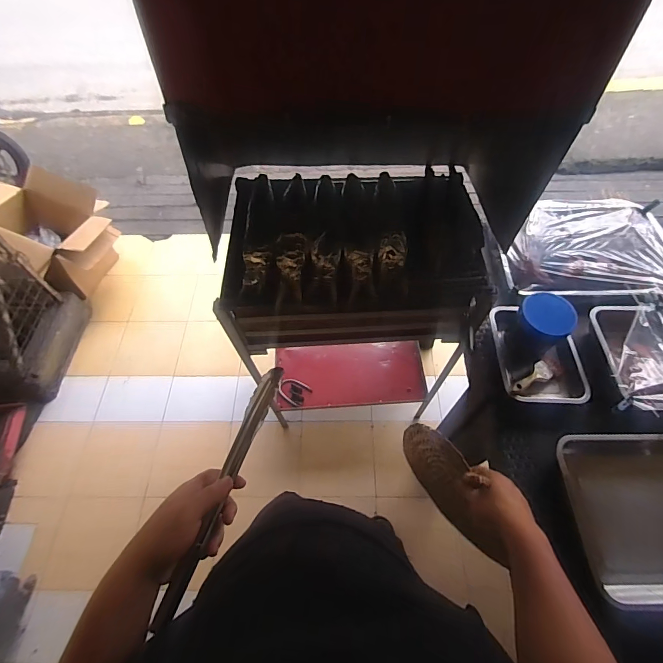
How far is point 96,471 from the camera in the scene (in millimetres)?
1438

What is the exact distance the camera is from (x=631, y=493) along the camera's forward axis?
81.6 cm

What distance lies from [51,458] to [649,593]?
1821 mm

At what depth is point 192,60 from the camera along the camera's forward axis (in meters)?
0.54

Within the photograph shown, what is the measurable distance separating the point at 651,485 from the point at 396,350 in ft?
2.88

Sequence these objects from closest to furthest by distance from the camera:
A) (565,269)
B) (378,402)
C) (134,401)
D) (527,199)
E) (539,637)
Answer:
(539,637)
(527,199)
(565,269)
(378,402)
(134,401)

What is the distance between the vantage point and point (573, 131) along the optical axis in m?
0.62

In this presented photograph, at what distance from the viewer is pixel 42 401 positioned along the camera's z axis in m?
1.55

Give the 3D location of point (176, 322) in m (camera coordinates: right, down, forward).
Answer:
(-0.784, -0.045, 1.909)

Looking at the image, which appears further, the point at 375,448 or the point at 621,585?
the point at 375,448

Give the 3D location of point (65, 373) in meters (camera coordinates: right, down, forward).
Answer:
(-1.159, 0.182, 1.644)

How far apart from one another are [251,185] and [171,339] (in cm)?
119.6

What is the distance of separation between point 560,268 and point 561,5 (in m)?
0.63

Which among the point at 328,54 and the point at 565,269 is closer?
the point at 328,54

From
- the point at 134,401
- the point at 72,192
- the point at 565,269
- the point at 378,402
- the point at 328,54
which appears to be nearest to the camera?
the point at 328,54

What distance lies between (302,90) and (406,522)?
4.648 feet

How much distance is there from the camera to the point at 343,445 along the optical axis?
5.196 feet

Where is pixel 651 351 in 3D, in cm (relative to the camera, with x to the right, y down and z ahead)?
(74.9, 4.7, 88.3)

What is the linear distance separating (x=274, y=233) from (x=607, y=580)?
0.98 metres

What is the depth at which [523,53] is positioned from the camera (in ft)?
1.89

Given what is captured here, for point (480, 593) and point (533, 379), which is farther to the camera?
point (480, 593)

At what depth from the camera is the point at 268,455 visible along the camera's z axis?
150.6cm

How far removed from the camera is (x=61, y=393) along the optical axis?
1602 millimetres
